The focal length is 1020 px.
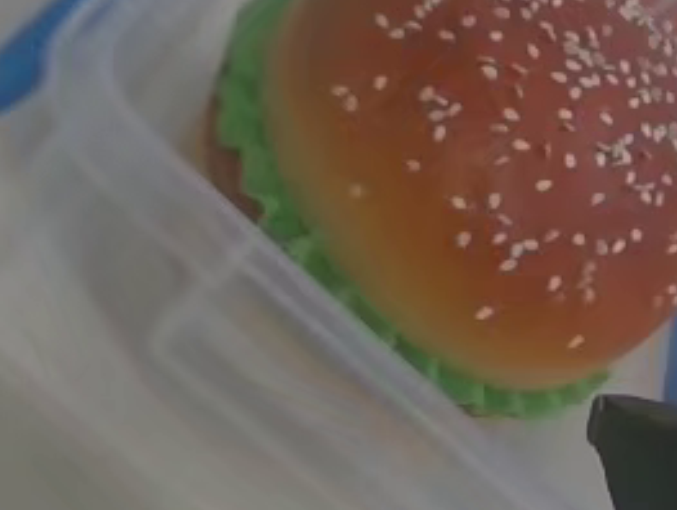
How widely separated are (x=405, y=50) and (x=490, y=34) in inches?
0.64

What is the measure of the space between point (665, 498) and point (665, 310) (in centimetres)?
11.1

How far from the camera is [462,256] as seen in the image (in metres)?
0.180

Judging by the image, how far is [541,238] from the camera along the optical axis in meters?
0.182

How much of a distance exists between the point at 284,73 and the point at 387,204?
32mm

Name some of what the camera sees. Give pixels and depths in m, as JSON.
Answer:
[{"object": "toy hamburger", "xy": [492, 145], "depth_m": 0.180}]

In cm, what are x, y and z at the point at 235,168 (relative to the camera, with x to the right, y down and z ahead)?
(-1.9, -1.6, 19.1)

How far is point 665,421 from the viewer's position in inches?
3.77

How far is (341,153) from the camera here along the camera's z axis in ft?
0.597

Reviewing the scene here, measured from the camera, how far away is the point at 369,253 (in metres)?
0.184

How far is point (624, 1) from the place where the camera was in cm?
21.7

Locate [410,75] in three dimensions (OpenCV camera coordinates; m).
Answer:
(0.012, -0.031, 0.182)

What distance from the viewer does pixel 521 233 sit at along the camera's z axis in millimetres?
180

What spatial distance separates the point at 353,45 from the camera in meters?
0.185
